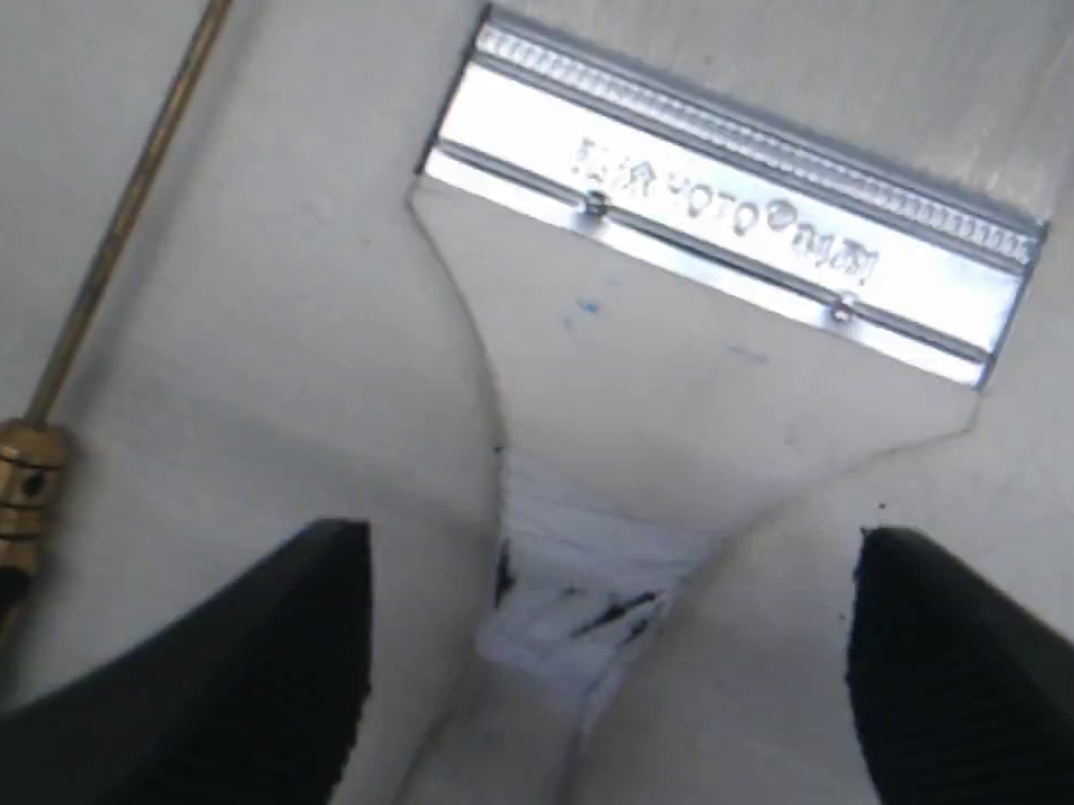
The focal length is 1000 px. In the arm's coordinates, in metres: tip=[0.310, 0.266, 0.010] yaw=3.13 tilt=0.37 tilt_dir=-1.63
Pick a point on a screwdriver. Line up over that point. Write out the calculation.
Screwdriver: pixel (2, 469)
Spot straight below the gripper: (606, 543)
Offset right in the image ≈ -0.090 m
Offset up in the image ≈ 0.012 m
Image right, in the arm's axes = (cos(yaw), sin(yaw)) = (cos(3.13), sin(3.13)) = (-1.000, 0.012)
Image up, in the arm's axes = (-sin(yaw), cos(yaw)) = (-0.012, -1.000)
Move = offset right × image right + offset up × image up = -0.090 × (-1.000, 0.012) + 0.012 × (-0.012, -1.000) = (0.090, -0.013) m
Target = tip + move = (0.310, 0.266) + (0.090, -0.013) = (0.400, 0.253) m
Distance to move = √(0.090² + (-0.013)²) = 0.091 m
Lined up already (within 0.02 m)? 0.091 ≥ 0.02, so no
